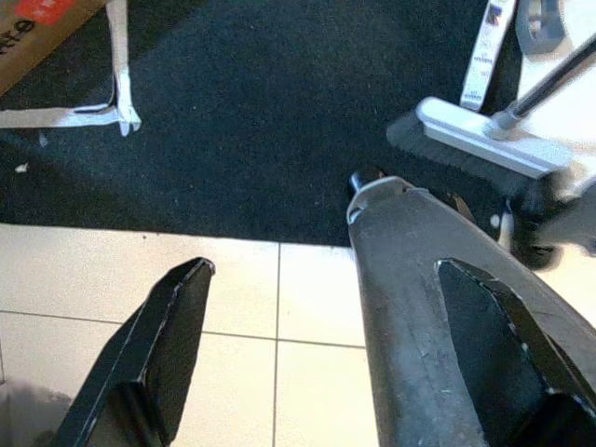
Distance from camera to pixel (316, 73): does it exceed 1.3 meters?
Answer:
Nope.
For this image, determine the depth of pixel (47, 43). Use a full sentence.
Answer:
Relative to the camera, pixel (47, 43) sits at a depth of 60.9 centimeters.
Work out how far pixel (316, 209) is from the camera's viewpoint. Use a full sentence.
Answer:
Pixel (316, 209) sits 62.8 centimeters from the camera.
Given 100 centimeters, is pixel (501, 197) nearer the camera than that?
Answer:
Yep.
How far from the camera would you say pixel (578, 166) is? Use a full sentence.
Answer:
The camera sees pixel (578, 166) at a depth of 57.1 centimeters.
